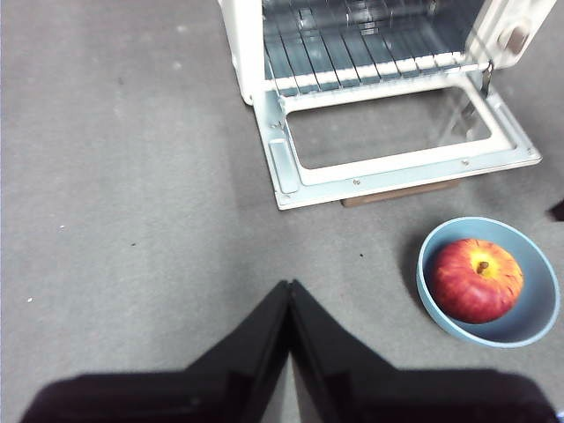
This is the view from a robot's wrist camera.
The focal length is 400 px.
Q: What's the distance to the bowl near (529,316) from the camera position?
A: It's 352mm away.
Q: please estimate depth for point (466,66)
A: Maybe 491mm.
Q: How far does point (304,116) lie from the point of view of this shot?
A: 509mm, roughly.
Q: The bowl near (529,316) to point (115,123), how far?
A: My estimate is 488mm.
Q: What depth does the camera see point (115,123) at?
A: Estimated at 492mm.
